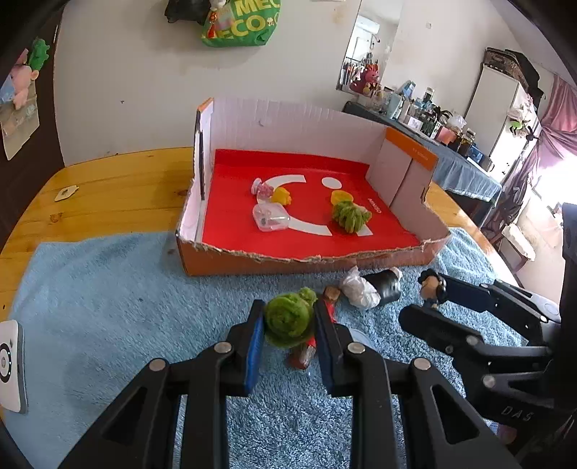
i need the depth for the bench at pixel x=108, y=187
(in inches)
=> The bench at pixel x=108, y=187 sits about 9.7 in away.
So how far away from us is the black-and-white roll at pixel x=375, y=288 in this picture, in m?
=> About 0.180 m.
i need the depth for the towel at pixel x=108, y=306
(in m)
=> Somewhere near 0.136 m.
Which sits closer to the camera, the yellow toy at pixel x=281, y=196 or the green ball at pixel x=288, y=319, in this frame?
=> The nearer one is the green ball.
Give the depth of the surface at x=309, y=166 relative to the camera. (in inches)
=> Roughly 13.3 in from the viewpoint.
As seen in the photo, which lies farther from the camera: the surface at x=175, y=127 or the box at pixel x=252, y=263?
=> The surface at x=175, y=127 is more distant.
